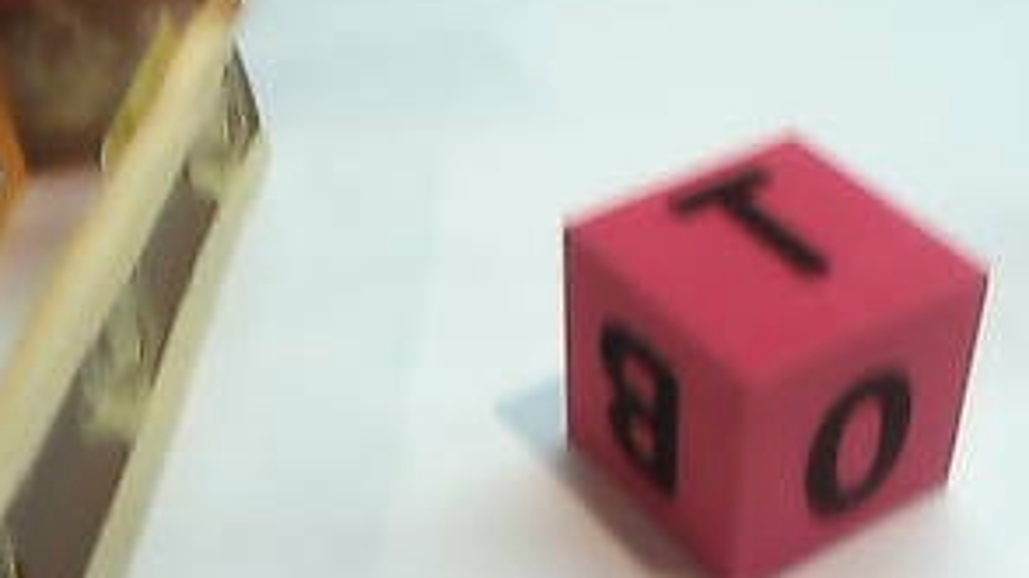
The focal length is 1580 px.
Q1. Can you tell whether the lone red cube is broader than 35 mm?
A1. yes

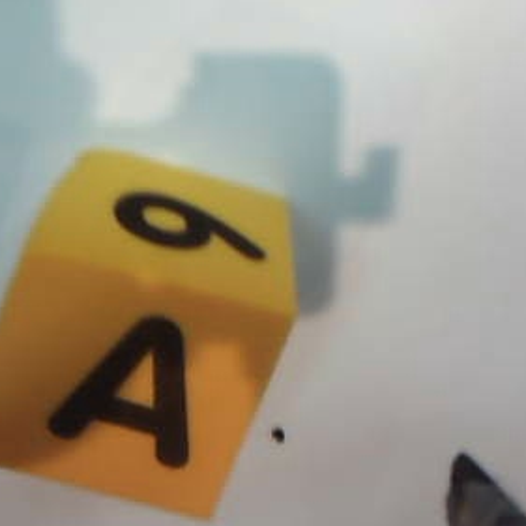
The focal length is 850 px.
Q2. Can you tell whether the yellow block is broader than 120 mm?
A2. no

